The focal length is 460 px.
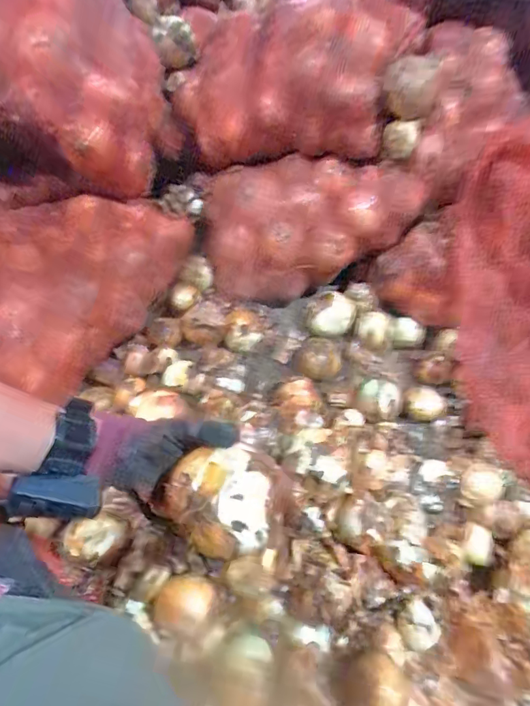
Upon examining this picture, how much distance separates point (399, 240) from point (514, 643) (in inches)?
27.91

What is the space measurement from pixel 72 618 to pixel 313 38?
0.881 metres

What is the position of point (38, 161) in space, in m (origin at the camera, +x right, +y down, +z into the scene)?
(-0.386, -0.327, 0.793)

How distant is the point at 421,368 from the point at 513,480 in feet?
0.854

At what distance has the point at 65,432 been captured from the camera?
0.407 meters

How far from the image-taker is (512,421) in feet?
2.750

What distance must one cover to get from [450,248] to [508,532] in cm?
51.7

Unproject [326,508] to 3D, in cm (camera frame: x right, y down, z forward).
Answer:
(8.9, 22.8, 68.2)

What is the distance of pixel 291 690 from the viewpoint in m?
0.514

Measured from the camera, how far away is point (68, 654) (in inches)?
11.74

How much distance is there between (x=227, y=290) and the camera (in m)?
0.999

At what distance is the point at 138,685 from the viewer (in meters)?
0.302

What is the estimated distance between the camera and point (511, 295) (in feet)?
2.910

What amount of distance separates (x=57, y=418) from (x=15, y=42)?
24.04 inches

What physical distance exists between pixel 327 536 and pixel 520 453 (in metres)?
0.392

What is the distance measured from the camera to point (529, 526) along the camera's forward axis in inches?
29.10

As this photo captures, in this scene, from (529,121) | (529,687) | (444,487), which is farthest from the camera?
(529,121)

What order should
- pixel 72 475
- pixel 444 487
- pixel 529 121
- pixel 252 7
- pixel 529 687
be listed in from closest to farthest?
pixel 72 475 → pixel 529 687 → pixel 444 487 → pixel 529 121 → pixel 252 7

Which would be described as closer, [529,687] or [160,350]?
[529,687]

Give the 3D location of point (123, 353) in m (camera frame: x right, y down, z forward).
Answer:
(-0.261, 0.002, 0.857)

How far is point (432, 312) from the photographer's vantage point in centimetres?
94.3

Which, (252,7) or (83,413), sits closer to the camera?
(83,413)

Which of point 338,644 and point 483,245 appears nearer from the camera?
point 338,644
